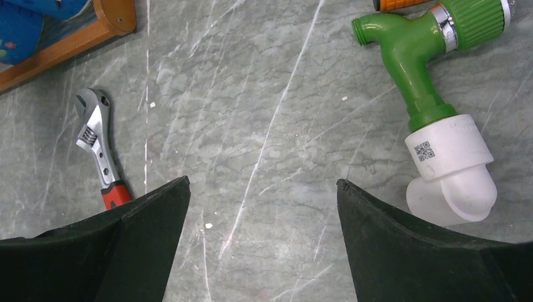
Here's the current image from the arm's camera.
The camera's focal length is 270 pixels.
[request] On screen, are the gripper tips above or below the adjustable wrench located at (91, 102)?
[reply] Below
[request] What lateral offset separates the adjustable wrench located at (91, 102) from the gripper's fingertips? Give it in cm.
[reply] Left 20.2 cm
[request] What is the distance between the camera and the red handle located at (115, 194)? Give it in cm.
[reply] Around 29.6 cm
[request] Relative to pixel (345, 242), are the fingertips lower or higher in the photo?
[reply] Higher
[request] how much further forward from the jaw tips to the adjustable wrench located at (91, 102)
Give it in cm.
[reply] Around 15.9 cm
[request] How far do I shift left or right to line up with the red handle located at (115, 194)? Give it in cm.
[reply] Left 16.5 cm
